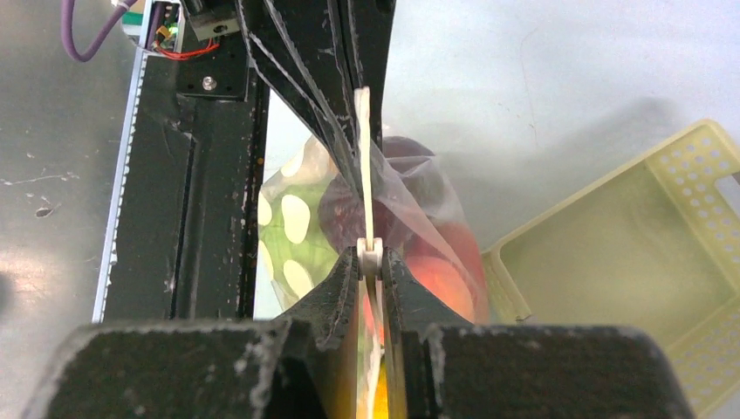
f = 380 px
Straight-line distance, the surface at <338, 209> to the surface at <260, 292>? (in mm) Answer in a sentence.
In the real scene, the surface at <338, 209> and the surface at <260, 292> are separated by 215 mm, point to point.
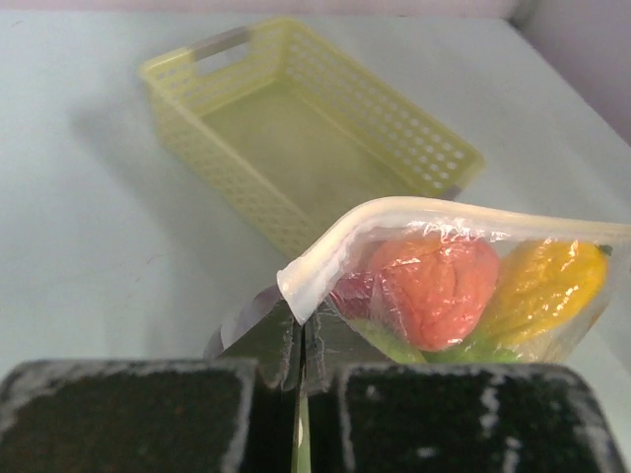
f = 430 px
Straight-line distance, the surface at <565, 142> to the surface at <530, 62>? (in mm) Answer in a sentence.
In the real scene, the surface at <565, 142> and the surface at <530, 62> are separated by 206 mm, point to point.
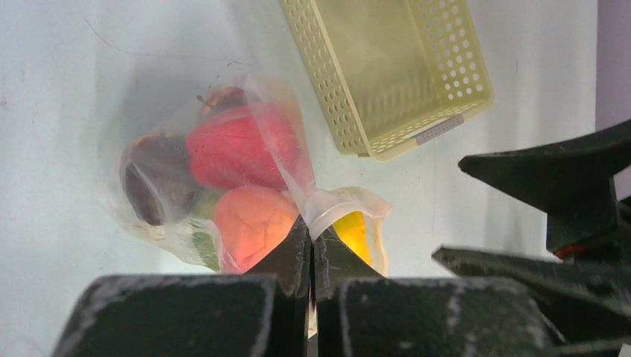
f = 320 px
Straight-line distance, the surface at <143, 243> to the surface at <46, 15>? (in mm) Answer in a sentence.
In the real scene, the surface at <143, 243> and the surface at <46, 15> are separated by 234 mm, point to point.
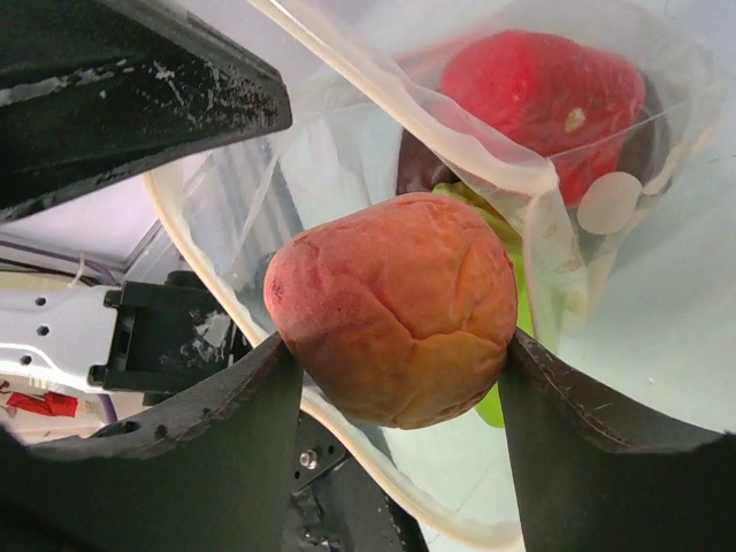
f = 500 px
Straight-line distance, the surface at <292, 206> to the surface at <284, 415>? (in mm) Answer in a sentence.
In the real scene, the surface at <292, 206> and the surface at <284, 415> are separated by 393 mm, point to point.
